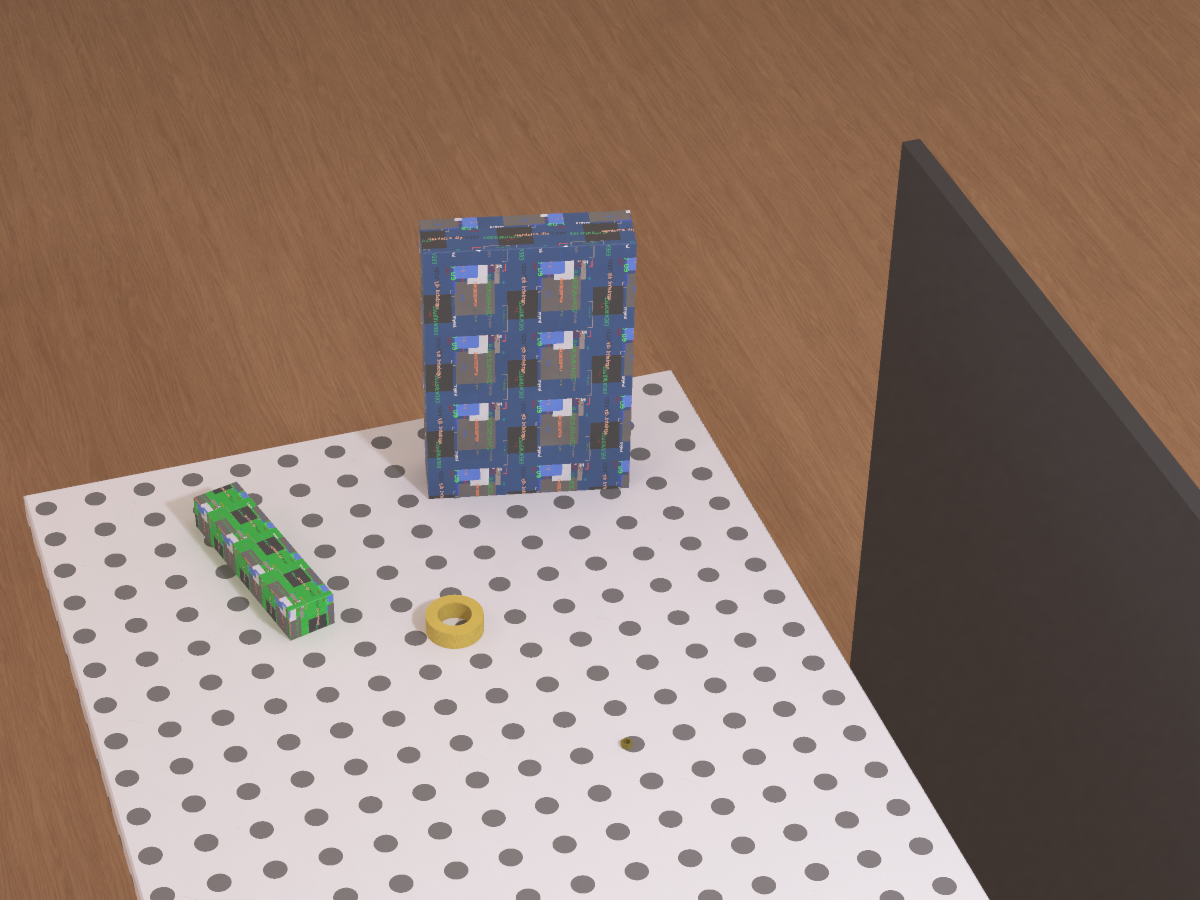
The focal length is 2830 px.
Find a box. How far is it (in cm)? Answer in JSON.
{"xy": [527, 352], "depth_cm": 267.3}
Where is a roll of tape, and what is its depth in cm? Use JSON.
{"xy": [454, 610], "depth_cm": 263.2}
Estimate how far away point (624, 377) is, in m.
2.70
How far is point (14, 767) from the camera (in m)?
3.39
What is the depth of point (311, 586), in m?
2.61
